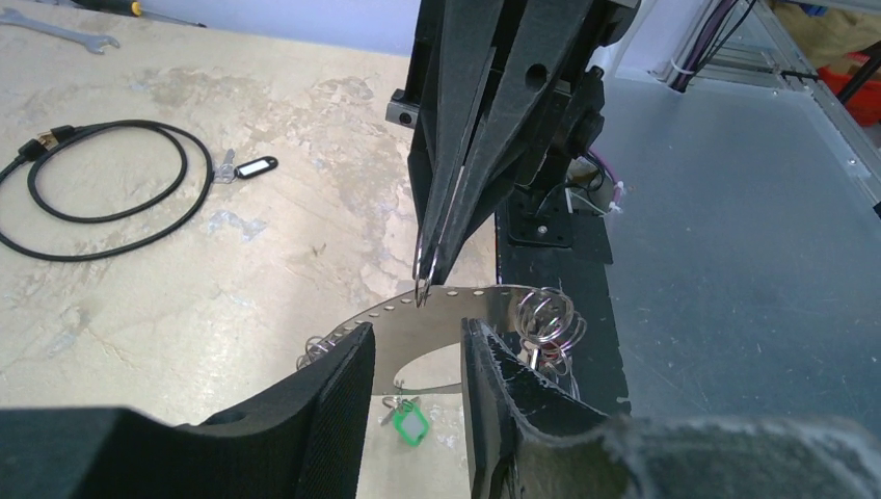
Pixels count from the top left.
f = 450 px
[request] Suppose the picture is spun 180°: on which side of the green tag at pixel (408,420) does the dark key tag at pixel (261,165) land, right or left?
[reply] Right
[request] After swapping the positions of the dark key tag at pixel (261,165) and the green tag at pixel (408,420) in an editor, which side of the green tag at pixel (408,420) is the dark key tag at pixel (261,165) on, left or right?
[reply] Right
